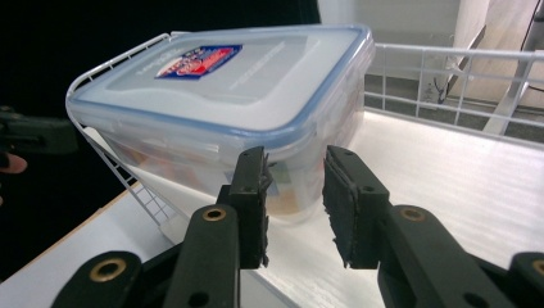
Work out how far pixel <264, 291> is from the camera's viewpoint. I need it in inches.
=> about 12.7 in
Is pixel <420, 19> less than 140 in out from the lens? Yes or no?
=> yes
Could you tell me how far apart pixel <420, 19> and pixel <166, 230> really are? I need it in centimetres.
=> about 153.7 cm
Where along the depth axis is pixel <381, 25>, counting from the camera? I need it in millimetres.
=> about 1532 mm
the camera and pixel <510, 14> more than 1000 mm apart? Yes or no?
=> yes
